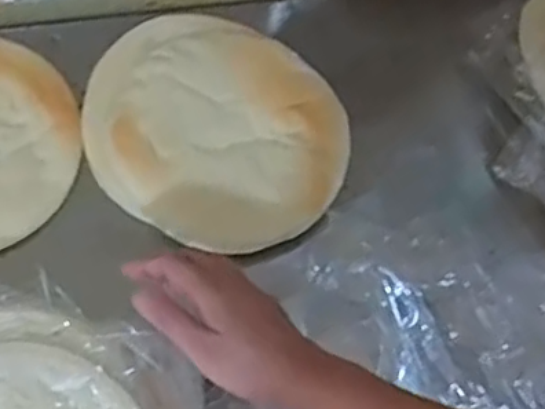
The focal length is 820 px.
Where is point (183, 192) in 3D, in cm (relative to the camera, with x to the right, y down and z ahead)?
(-7.2, -1.0, 66.6)

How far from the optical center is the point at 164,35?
28.60 inches

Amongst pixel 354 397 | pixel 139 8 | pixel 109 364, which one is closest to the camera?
pixel 354 397

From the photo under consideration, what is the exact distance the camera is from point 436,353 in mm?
636

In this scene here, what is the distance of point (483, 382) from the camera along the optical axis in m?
0.637

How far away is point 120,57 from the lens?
28.10 inches

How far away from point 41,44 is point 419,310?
417 millimetres

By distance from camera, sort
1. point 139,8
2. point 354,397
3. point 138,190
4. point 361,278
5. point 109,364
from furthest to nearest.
1. point 139,8
2. point 138,190
3. point 361,278
4. point 109,364
5. point 354,397

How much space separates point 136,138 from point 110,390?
0.767 ft

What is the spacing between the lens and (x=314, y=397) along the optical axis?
0.453m

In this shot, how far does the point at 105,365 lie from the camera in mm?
527

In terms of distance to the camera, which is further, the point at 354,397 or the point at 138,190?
the point at 138,190

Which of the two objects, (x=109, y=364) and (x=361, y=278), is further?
(x=361, y=278)

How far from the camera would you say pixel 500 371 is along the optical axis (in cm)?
63.9

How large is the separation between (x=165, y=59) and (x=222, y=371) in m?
0.329

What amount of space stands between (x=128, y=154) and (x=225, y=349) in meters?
0.250

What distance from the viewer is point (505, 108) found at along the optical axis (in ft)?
2.447

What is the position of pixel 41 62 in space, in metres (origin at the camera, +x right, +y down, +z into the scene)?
(-0.202, -0.125, 0.709)

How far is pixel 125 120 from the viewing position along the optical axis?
2.232ft

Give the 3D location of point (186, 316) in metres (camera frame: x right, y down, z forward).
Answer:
(-0.052, 0.067, 0.492)

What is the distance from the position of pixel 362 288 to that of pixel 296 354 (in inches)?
5.40

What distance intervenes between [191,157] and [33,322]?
20.2 cm

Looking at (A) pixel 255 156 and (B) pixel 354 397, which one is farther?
(A) pixel 255 156
